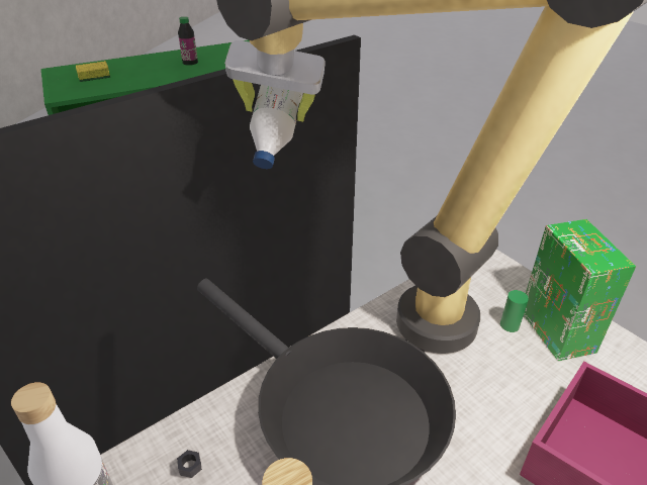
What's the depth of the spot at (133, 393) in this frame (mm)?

about 1180 mm

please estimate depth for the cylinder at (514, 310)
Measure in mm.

about 815 mm

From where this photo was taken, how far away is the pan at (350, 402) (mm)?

about 739 mm

